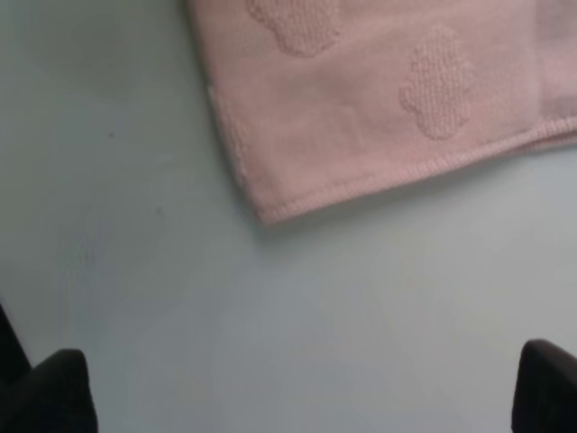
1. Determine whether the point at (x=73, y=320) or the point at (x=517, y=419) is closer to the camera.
point at (x=517, y=419)
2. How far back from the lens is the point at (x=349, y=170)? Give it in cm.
19.6
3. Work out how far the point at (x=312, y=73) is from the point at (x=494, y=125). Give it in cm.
6.7
